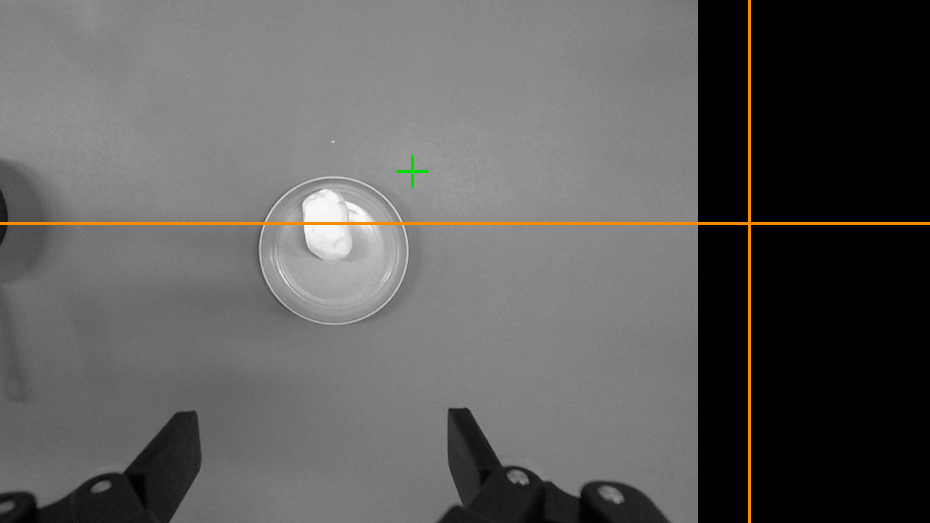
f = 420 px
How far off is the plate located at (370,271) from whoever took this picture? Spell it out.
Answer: Fifty-seven centimetres.
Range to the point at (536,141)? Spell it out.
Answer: Fifty-five centimetres.
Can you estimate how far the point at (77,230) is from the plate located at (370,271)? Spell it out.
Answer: Forty-one centimetres.
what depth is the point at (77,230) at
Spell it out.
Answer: Fifty-eight centimetres.
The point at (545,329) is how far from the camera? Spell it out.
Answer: Fifty-eight centimetres.
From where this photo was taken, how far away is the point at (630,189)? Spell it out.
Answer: Fifty-five centimetres.
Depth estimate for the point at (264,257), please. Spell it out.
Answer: Fifty-six centimetres.
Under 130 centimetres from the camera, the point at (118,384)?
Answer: Yes.
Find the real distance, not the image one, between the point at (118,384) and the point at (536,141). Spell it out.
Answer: Sixty-eight centimetres.
